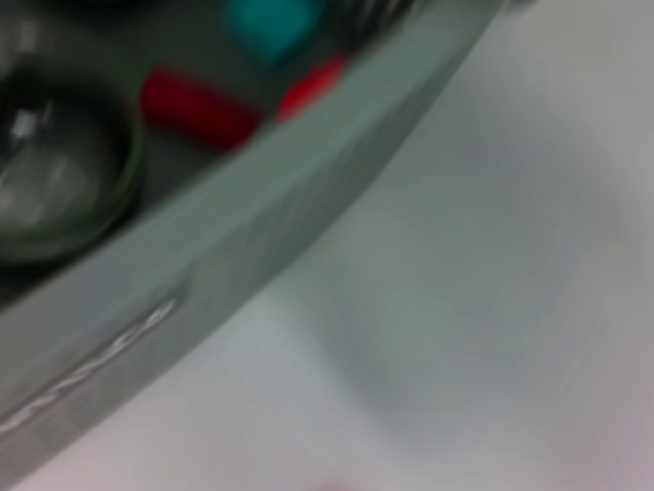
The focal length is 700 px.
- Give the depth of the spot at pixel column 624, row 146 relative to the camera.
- 349 mm
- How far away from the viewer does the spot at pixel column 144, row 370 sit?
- 216 mm
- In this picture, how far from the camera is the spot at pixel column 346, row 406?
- 274 mm
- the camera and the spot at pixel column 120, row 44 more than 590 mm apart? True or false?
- false
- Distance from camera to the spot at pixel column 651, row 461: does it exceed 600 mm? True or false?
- false
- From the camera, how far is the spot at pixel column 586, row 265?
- 323 mm
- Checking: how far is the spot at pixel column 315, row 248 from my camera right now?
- 292 mm
